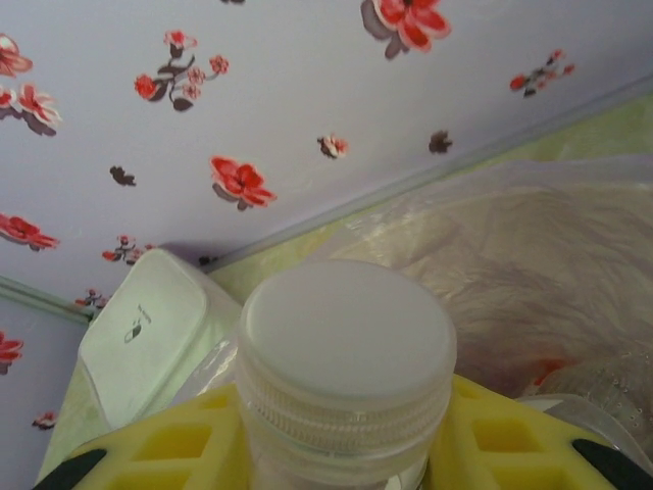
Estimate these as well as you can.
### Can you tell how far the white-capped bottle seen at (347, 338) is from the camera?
About 6.9 cm.

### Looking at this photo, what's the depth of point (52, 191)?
About 61.1 cm.

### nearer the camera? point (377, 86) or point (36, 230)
Point (377, 86).

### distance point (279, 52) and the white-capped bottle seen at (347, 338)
About 43.8 cm.

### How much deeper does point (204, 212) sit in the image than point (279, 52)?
About 22.0 cm.

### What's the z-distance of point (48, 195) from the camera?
About 61.9 cm.

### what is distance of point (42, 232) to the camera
About 69.4 cm.

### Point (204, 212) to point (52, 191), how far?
About 23.0 cm.

